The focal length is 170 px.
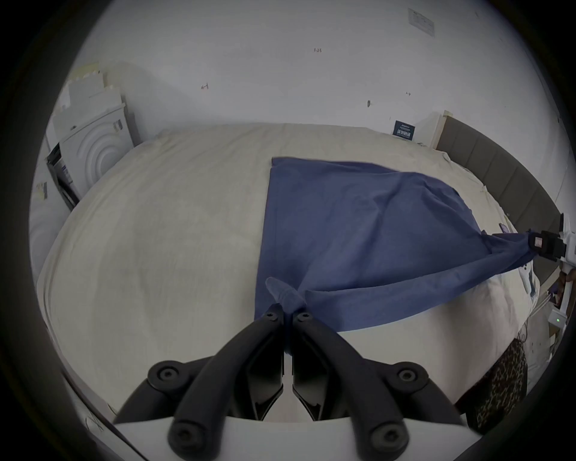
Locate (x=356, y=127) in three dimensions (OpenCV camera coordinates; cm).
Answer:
(42.2, -64.2, 87.2)

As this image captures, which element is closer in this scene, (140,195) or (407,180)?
(140,195)

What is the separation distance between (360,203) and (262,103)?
884 mm

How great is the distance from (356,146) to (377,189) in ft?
1.108

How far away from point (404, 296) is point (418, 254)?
0.330ft

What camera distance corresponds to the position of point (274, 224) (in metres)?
0.267

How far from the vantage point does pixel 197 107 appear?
76.5 centimetres

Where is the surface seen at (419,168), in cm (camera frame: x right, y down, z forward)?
(50.2, -23.9, 49.9)

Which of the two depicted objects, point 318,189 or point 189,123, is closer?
point 318,189

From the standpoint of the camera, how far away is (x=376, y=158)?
499mm

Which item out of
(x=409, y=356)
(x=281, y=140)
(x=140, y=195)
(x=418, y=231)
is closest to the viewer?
(x=409, y=356)

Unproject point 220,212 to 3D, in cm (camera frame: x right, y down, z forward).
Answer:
(-12.1, -3.3, 28.9)

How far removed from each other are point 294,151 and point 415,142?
1065 millimetres

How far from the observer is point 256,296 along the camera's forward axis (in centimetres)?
19.4

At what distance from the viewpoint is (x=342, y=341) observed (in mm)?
65

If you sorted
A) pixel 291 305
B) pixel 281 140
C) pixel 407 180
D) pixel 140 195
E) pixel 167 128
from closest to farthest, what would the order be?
pixel 291 305 → pixel 140 195 → pixel 407 180 → pixel 281 140 → pixel 167 128

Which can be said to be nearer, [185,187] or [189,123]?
[185,187]

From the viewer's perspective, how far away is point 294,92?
745 mm

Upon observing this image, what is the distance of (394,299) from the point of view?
6.74 inches

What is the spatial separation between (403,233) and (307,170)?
0.796 ft

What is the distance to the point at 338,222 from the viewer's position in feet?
0.871

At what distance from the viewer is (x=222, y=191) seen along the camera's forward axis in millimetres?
332

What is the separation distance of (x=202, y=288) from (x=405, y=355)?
0.276 m
